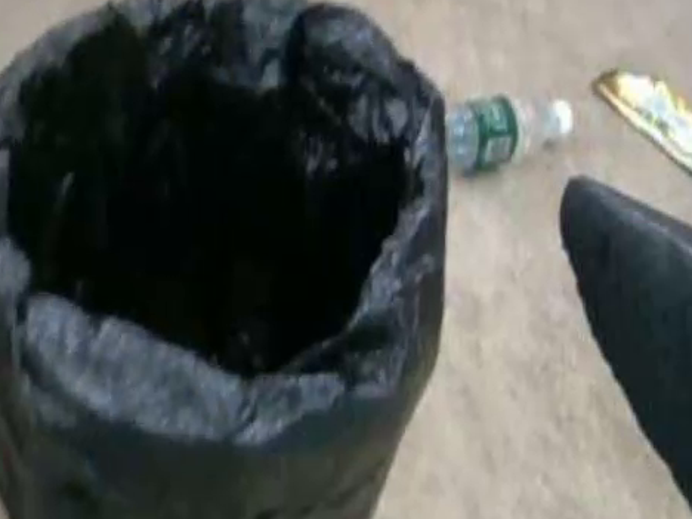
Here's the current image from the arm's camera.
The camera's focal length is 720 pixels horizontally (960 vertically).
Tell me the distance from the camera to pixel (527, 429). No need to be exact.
68cm
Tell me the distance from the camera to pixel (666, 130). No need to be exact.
96cm
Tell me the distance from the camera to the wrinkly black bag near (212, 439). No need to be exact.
30cm
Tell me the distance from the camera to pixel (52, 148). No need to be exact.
43cm
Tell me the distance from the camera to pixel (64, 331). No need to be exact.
30cm
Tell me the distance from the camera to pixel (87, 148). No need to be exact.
45cm
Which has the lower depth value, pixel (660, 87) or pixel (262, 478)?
Pixel (262, 478)
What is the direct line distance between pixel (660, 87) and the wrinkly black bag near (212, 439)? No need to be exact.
87cm
